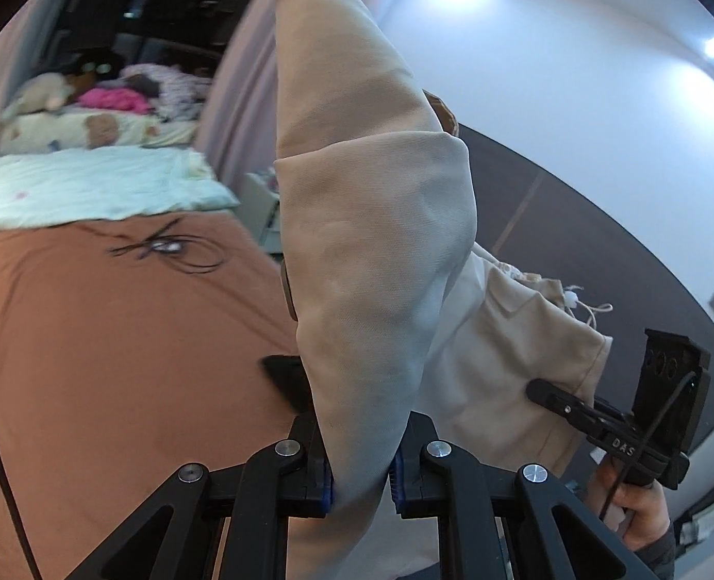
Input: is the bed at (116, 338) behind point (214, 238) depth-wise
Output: Nope
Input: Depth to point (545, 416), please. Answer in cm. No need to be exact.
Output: 20 centimeters
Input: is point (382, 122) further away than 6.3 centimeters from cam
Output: Yep
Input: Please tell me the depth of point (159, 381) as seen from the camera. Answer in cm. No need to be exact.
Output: 46 centimeters
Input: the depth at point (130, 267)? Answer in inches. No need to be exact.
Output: 25 inches
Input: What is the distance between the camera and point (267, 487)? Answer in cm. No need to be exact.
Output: 6 centimeters
